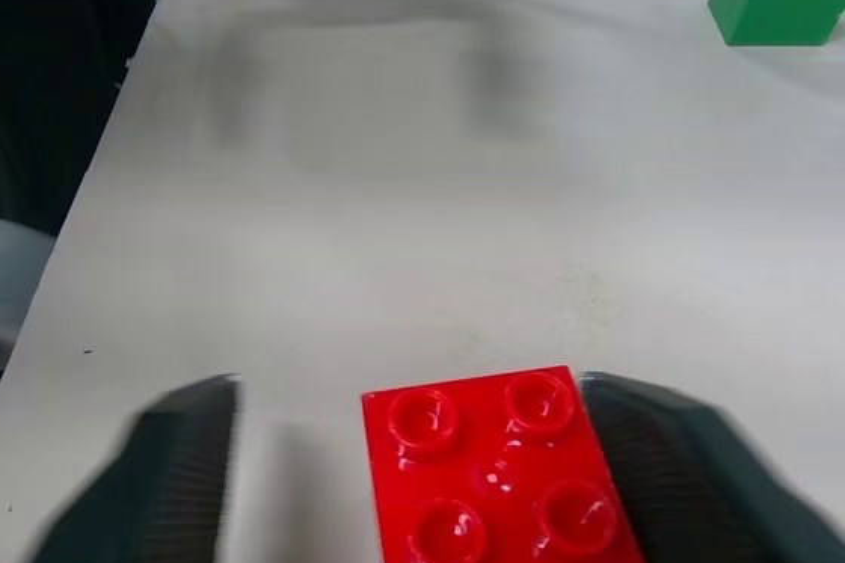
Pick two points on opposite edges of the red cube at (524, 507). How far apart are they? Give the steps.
Real span ~ 3.3 cm
Opposite edges: (380, 527), (618, 495)
Apparent span = sqrt((618 - 380)**2 + (527 - 495)**2) = 240 px
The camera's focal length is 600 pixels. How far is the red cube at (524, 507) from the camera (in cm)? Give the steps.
Distance = focal length * real span / apparent span = 600 * 3.3 / 240 = 8.2 cm
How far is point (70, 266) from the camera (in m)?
0.156
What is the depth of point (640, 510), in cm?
8.1
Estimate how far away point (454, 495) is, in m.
0.083
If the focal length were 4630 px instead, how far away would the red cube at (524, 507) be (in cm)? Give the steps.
Distance = focal length * real span / apparent span = 4630 * 3.3 / 240 = 63.7 cm
